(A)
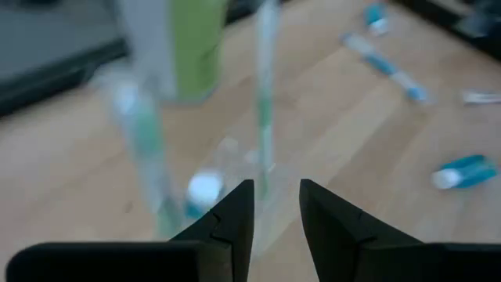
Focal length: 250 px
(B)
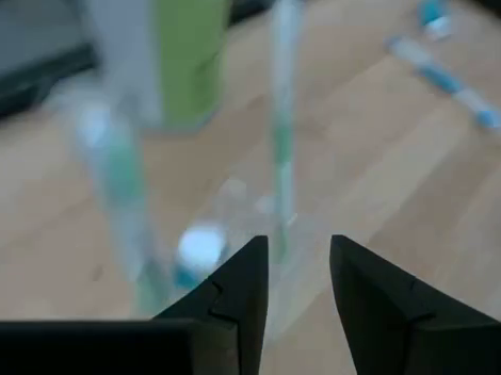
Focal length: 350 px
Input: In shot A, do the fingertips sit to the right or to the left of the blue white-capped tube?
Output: left
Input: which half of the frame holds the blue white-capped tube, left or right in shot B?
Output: right
